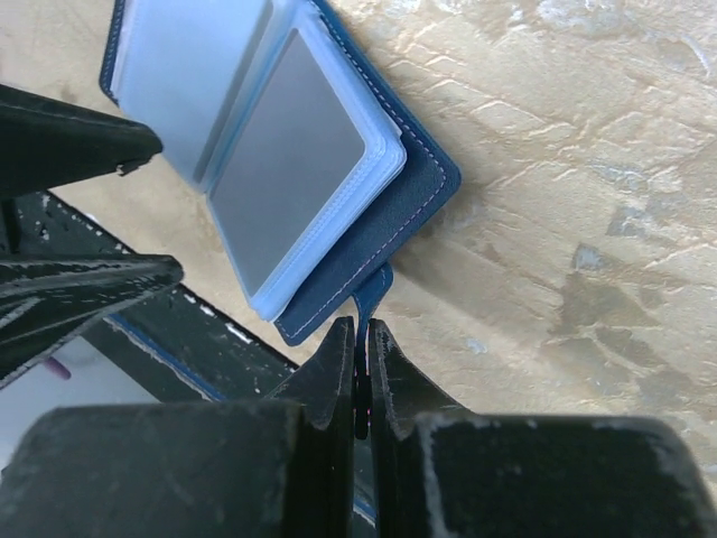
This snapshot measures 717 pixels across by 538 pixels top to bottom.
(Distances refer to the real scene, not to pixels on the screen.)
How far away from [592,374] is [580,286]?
3.4cm

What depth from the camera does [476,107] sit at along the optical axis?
0.133 meters

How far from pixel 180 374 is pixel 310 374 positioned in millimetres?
218

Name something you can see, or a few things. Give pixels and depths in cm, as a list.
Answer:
- credit card [286, 174]: 15.0 cm

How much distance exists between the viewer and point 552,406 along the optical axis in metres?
0.164

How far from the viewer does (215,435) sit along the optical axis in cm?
3.2

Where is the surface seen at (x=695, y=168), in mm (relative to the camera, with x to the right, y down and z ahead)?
(85, -28, 113)

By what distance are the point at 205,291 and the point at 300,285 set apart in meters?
0.105

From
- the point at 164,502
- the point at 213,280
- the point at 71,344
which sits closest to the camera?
the point at 164,502

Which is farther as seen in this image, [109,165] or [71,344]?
[71,344]

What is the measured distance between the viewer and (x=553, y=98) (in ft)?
0.401

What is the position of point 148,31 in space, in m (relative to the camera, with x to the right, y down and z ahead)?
(-0.087, -0.097, 0.174)

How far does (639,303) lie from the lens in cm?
13.4

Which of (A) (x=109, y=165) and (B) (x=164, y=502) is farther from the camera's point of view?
(A) (x=109, y=165)

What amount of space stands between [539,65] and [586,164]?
0.031m

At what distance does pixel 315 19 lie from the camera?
0.139 m

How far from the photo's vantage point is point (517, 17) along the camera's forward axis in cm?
11.9

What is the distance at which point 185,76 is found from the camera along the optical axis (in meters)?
0.172
